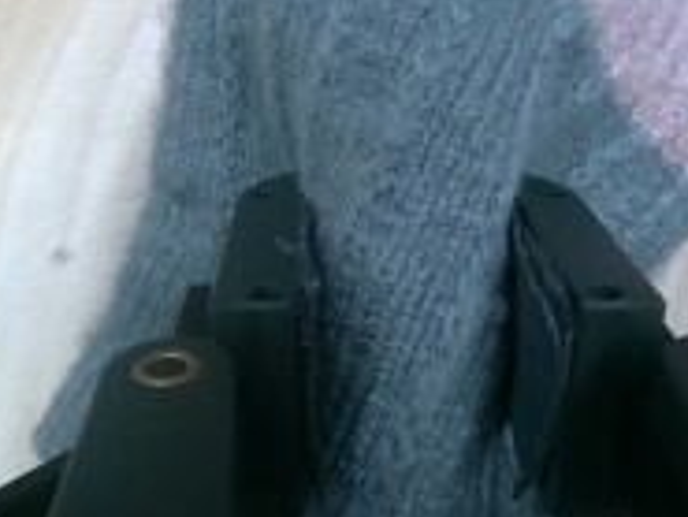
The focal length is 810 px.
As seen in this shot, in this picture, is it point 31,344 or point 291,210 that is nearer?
point 291,210

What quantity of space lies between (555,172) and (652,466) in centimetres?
5.9

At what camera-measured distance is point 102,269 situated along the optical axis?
17.6 centimetres

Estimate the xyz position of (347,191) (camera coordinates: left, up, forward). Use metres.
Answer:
(0.000, 0.008, 0.101)

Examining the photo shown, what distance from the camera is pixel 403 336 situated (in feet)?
0.320

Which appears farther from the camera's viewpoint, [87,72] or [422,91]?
[87,72]

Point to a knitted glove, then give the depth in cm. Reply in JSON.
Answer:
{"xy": [436, 91], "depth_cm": 10.0}

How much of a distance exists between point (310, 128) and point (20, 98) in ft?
0.354

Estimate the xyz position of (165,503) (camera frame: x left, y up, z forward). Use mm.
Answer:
(13, -18, 60)

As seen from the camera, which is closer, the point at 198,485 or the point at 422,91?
the point at 198,485

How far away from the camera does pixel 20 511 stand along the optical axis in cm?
7.0

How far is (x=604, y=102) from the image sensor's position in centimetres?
12.8

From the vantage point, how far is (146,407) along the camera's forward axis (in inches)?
2.81

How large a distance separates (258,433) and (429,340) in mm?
25

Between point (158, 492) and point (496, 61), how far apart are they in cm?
6.7

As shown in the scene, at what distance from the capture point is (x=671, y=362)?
0.249 feet

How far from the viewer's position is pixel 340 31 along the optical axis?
0.346 feet

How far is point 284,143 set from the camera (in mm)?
126
